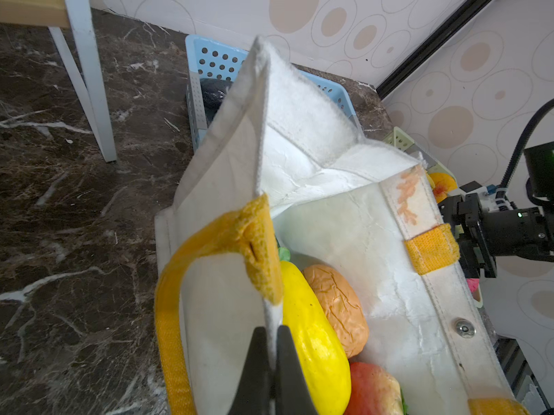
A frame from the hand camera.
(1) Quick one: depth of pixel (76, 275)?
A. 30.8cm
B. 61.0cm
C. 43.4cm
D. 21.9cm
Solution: D.
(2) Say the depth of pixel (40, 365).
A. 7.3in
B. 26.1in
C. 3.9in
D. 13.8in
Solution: A.
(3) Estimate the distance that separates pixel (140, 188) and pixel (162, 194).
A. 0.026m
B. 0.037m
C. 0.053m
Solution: A.
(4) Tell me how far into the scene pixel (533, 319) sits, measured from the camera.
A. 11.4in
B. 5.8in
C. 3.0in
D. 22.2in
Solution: D.
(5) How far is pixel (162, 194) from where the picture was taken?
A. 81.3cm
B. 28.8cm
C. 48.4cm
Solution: B.
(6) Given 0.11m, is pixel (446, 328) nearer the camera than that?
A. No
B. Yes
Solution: A.
